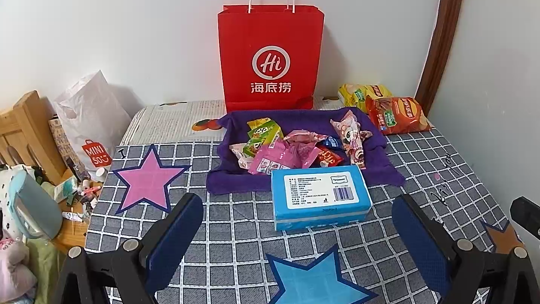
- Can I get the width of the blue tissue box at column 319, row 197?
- Approximately 9.7 cm.
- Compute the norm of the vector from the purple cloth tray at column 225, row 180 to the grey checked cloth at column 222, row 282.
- Approximately 17.9 cm.
